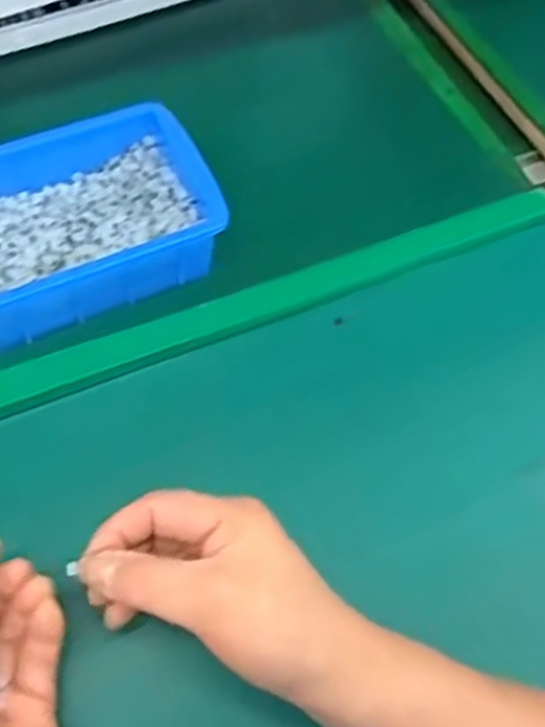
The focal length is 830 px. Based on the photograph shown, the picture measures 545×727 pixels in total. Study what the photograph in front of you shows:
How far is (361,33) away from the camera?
0.585 m

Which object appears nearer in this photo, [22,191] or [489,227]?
[22,191]

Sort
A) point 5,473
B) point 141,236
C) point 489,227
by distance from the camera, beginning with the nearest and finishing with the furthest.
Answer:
1. point 141,236
2. point 5,473
3. point 489,227

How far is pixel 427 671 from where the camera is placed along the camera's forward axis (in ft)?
1.113

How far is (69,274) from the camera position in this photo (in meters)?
0.417

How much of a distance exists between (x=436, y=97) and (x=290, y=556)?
353 mm

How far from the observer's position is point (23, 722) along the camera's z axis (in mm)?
343

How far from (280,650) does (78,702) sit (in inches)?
5.43

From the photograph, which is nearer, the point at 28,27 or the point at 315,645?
the point at 315,645

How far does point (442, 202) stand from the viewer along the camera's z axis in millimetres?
559

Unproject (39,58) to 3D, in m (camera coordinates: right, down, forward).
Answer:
(-0.159, -0.208, 0.547)

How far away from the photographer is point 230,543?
0.340 meters

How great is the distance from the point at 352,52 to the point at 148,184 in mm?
217

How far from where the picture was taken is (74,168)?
47.0cm

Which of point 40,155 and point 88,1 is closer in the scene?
point 40,155

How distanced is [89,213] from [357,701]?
11.22 inches

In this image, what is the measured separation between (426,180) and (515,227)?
70mm

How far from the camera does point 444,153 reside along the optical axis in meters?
0.558

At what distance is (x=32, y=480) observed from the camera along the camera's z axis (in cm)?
50.4

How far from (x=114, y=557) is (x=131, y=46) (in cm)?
39.2

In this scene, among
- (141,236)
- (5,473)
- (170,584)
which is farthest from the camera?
(5,473)

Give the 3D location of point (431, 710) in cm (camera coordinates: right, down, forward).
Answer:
(6.2, 13.5, 33.4)

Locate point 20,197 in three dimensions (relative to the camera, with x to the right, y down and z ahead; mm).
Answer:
(-142, -94, 455)
